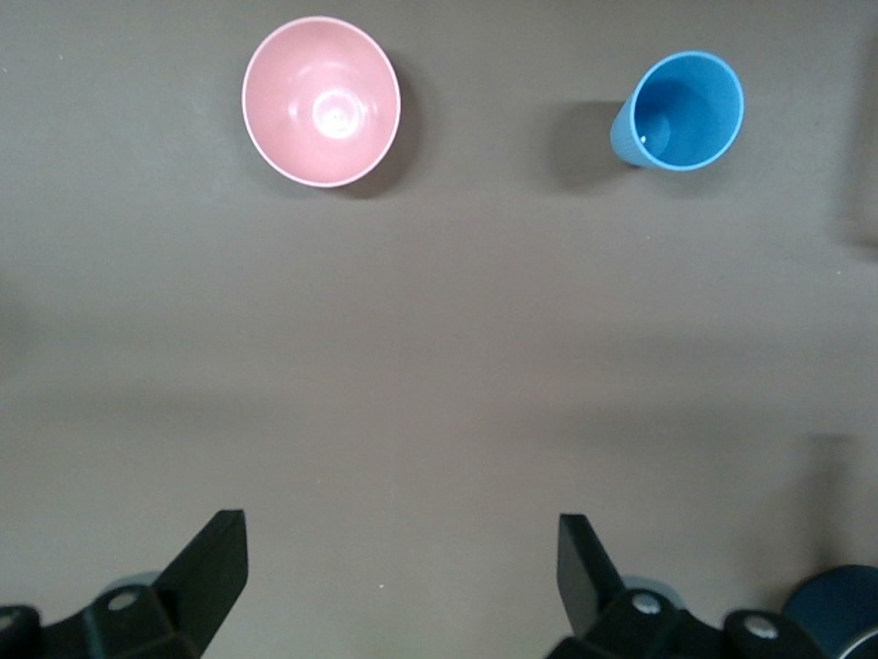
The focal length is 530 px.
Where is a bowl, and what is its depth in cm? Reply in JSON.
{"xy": [321, 85], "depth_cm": 48.1}
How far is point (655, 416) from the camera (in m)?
0.547
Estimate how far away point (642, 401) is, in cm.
54.4
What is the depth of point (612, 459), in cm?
55.9
